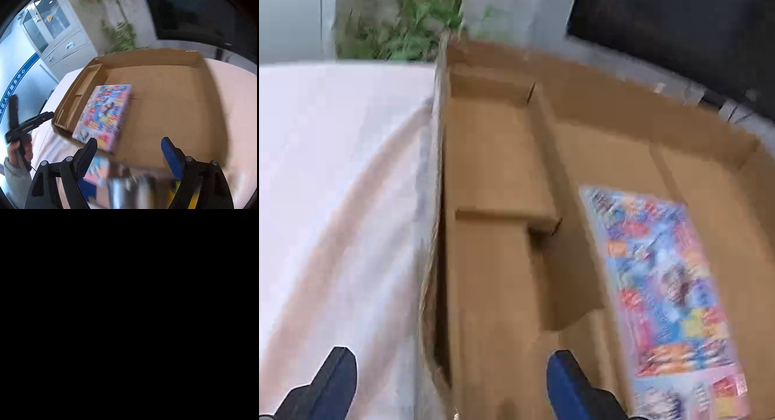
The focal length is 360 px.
how far away is the open cardboard box at pixel [495, 228] from the camera in this shot
Reply in plain English. It's 21.4 cm away.
For this photo, is point [475, 12] or point [600, 30] closer to the camera? Reply in plain English. Point [600, 30] sits closer.
From the camera's viewpoint, is point [661, 211] closer in than point [692, 9]? yes
What's the camera depth reading for point [488, 54]? Reply in plain English. 30.1 cm or so.
dist the open cardboard box at pixel [495, 228] to point [475, 12]? Reply in plain English. Somewhere around 77.8 cm.
